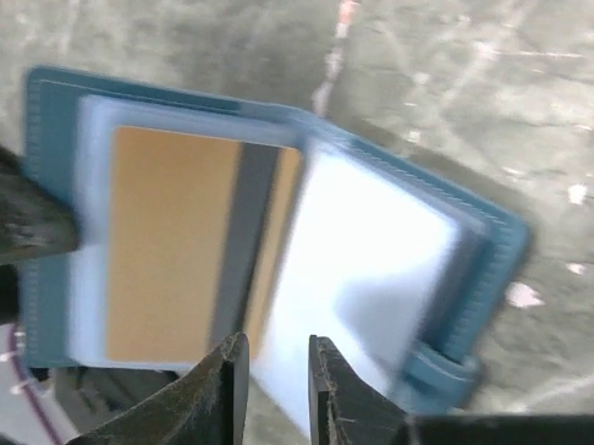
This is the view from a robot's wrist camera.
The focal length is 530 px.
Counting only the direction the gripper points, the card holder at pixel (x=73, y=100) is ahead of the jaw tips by 4 centimetres.
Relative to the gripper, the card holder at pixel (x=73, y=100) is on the left.
